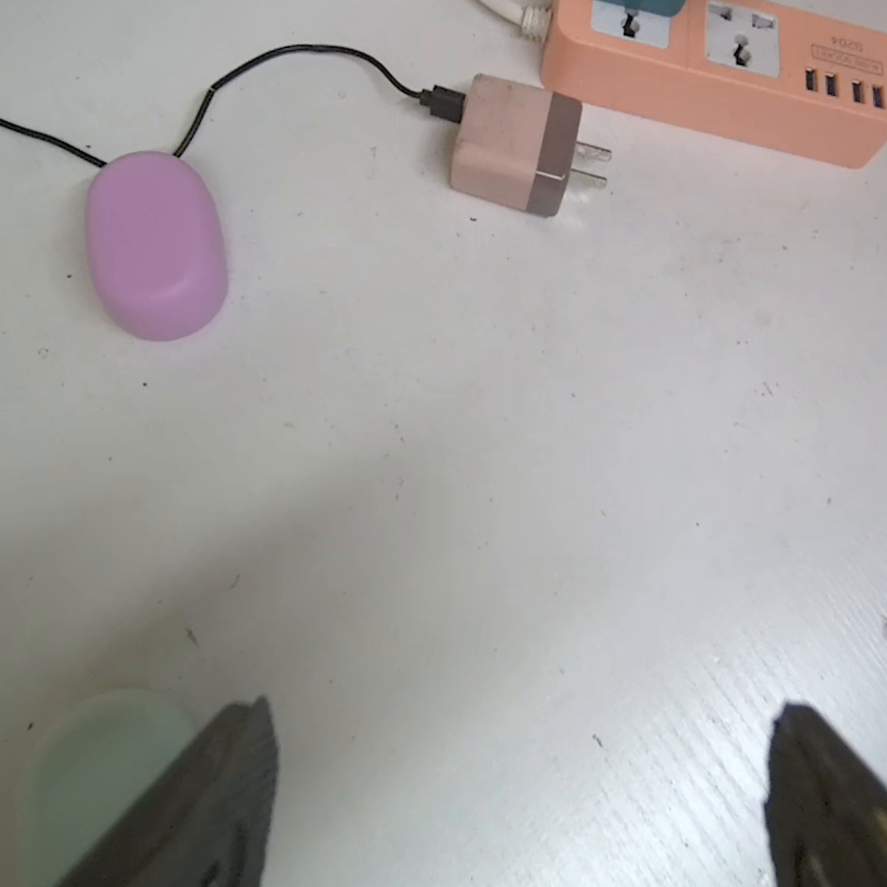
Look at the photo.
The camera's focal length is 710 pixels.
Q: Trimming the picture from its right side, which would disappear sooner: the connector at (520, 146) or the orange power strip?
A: The orange power strip.
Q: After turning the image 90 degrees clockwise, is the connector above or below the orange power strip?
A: Above.
